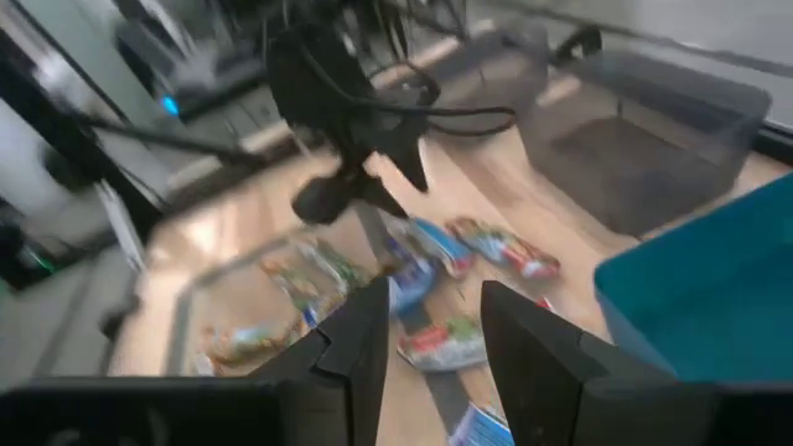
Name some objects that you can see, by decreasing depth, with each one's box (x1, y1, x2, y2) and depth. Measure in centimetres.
- clear plastic bin: [426, 20, 549, 149], 59.4 cm
- clear plastic bin: [167, 212, 378, 377], 49.8 cm
- clear plastic bin: [520, 52, 771, 235], 43.9 cm
- snack bar wrapper: [261, 261, 346, 330], 42.6 cm
- snack bar wrapper: [296, 239, 372, 295], 41.9 cm
- snack bar wrapper: [206, 326, 283, 363], 40.6 cm
- snack bar wrapper: [446, 217, 560, 279], 40.4 cm
- blue snack package: [385, 237, 437, 315], 38.6 cm
- snack bar wrapper: [398, 317, 487, 372], 32.3 cm
- teal plastic bin: [595, 175, 793, 382], 29.3 cm

